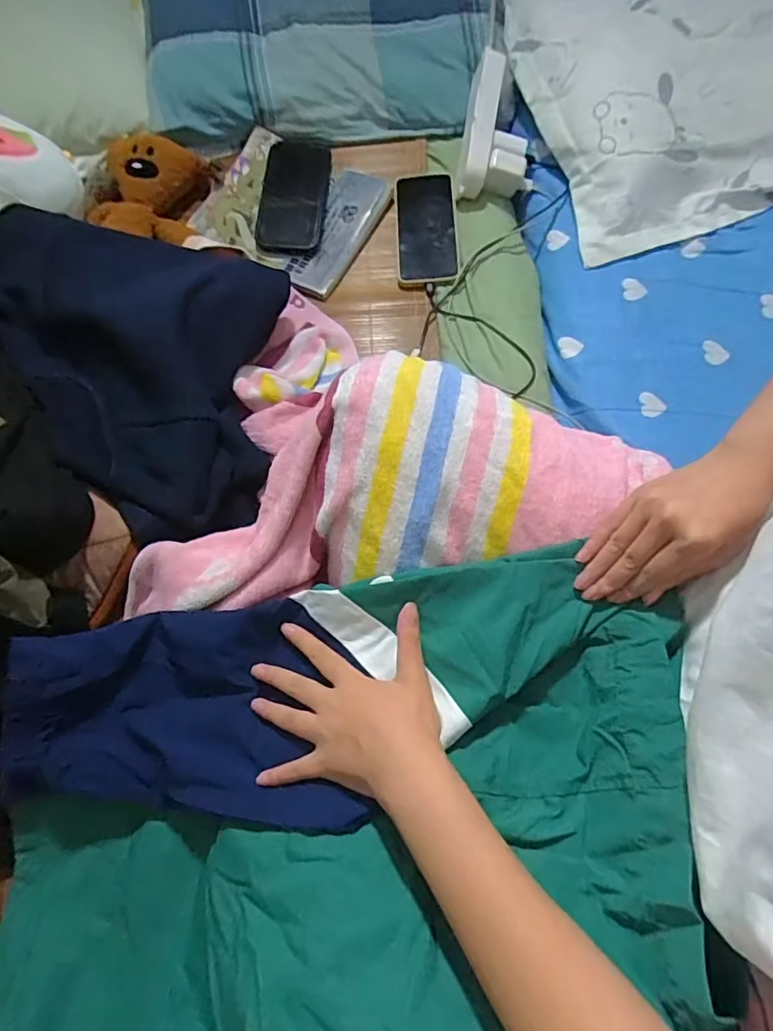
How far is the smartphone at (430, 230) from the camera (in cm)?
69.8
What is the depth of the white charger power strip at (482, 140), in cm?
67.8
